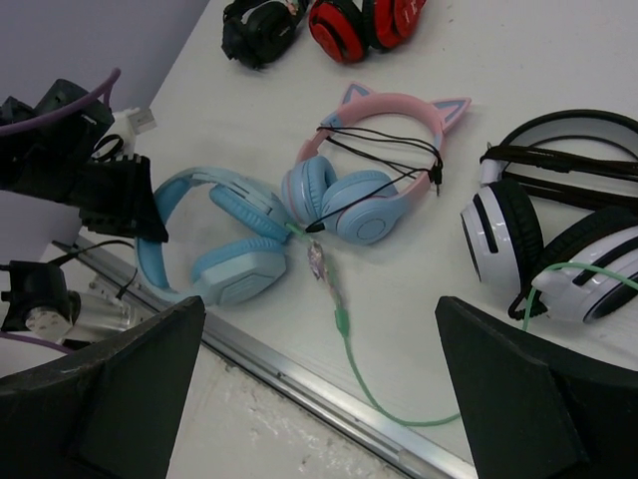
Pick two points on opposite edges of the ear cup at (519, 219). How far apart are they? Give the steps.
Real size ~ 7.6 cm
Edge pixels: (506, 179), (534, 265)
Size in pixels = sqrt((534 - 506)**2 + (265 - 179)**2) = 90 px
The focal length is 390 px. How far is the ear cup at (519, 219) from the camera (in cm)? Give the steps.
Depth = focal length * real size / size in pixels = 390 * 7.6 / 90 = 32.9 cm
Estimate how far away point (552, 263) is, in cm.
28.4
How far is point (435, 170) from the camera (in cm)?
42.5
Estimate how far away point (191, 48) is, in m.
0.80
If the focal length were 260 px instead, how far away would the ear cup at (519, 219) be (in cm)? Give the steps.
Depth = focal length * real size / size in pixels = 260 * 7.6 / 90 = 22.0 cm
